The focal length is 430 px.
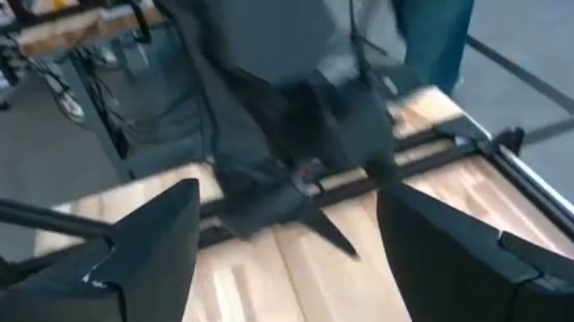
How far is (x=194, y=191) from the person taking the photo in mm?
99

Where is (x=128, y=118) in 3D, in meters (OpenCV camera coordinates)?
(-0.788, -0.209, 2.071)

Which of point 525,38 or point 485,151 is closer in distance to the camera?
point 485,151

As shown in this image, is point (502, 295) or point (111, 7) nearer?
point (502, 295)

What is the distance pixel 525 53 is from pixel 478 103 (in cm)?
50.8

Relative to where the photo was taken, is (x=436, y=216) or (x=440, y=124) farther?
(x=440, y=124)

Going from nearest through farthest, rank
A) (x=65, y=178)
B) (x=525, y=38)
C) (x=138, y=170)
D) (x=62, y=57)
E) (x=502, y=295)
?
(x=502, y=295) < (x=62, y=57) < (x=138, y=170) < (x=65, y=178) < (x=525, y=38)

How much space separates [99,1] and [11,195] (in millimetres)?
1188

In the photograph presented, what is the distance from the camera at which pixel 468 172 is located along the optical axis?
2.202 ft

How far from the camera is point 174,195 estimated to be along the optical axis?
94mm

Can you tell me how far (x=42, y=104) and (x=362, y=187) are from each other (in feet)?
8.393

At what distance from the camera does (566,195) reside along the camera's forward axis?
167.2 centimetres

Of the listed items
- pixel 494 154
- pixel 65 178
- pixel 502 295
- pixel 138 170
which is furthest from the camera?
pixel 65 178

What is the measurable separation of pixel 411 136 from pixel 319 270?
282 millimetres

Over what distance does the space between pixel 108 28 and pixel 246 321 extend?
3.850 ft

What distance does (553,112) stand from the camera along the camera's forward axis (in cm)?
198.1

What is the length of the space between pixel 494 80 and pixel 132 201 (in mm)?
2017

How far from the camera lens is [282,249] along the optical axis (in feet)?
2.035

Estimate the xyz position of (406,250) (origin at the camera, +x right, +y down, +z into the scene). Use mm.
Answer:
(25, 19, 95)

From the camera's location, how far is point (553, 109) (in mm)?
1994

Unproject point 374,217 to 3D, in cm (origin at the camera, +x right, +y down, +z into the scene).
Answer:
(12.5, 8.0, 63.7)

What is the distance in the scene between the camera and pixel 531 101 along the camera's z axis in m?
2.049

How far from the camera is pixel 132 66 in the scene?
2.094 meters
